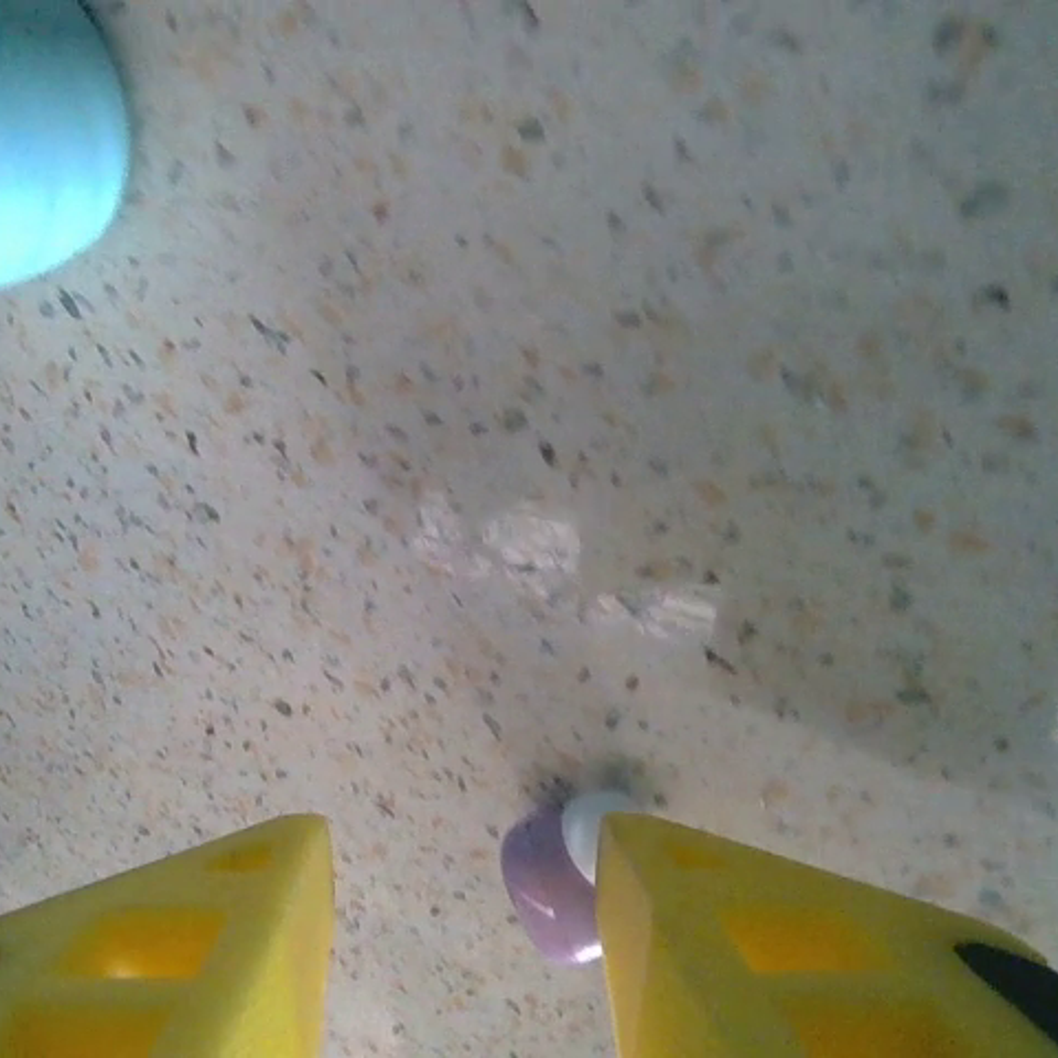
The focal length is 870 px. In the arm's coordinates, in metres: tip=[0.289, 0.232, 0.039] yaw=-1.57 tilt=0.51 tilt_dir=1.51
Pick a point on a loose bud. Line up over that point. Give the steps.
Loose bud: at (549, 893)
Spot straight below the gripper: (571, 708)
Offset right in the picture ≈ 0.004 m
Offset up in the picture ≈ -0.021 m
Picture right, in the arm's axes = (cos(yaw), sin(yaw)) = (cos(-1.57), sin(-1.57)) = (0.001, -1.000)
Picture up, in the arm's axes = (-sin(yaw), cos(yaw)) = (1.000, 0.001)
Move = offset right · picture right + offset up · picture up = 0.004 · (0.001, -1.000) + (-0.021) · (1.000, 0.001) = (-0.021, -0.004) m
New position = tip + move = (0.289, 0.232) + (-0.021, -0.004) = (0.268, 0.228) m
Length of the move = √((-0.021)² + (-0.004)²) = 0.021 m
Lined up before the move (within 0.02 m)? 0.021 ≥ 0.02, so no
